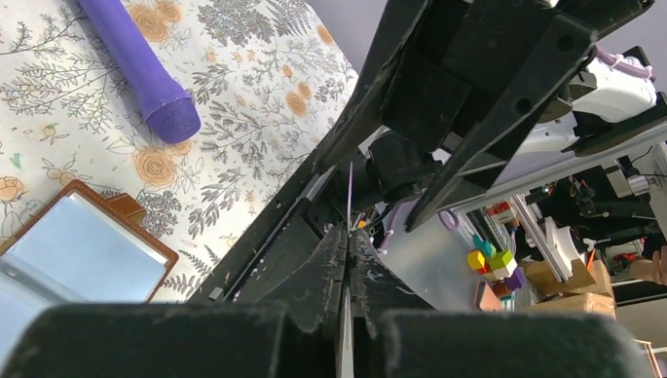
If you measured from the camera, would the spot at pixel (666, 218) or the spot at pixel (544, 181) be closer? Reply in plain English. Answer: The spot at pixel (544, 181), it seems.
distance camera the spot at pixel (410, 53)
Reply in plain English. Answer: 22.3 cm from the camera.
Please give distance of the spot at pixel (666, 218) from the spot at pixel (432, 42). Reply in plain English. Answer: Looks like 103.4 cm.
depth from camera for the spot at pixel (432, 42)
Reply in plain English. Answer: Roughly 22.1 cm from the viewpoint.
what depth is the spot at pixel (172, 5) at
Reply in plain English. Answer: It's about 49.7 cm away.
